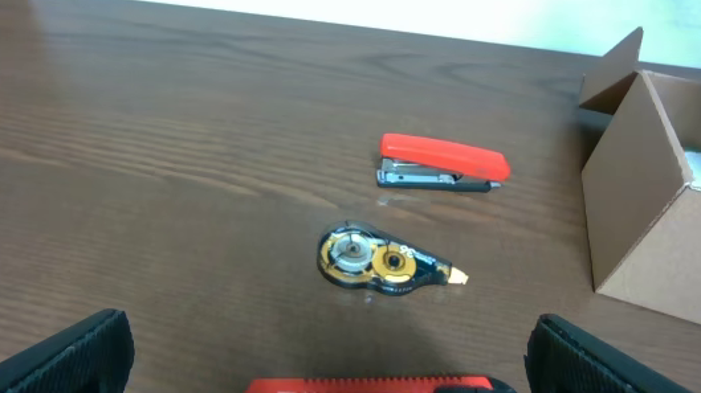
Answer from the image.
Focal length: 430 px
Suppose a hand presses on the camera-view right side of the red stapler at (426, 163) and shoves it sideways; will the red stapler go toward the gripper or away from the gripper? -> toward the gripper
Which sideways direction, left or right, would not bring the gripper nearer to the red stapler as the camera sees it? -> left
